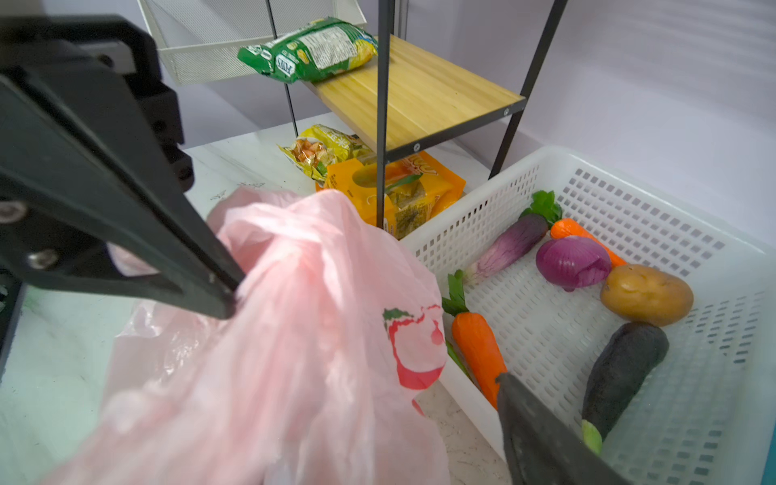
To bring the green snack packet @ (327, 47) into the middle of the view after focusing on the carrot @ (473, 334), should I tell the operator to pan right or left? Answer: Left
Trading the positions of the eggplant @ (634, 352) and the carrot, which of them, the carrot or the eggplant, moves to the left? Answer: The eggplant
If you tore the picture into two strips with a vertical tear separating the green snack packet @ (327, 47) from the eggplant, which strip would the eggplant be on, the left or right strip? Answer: Right
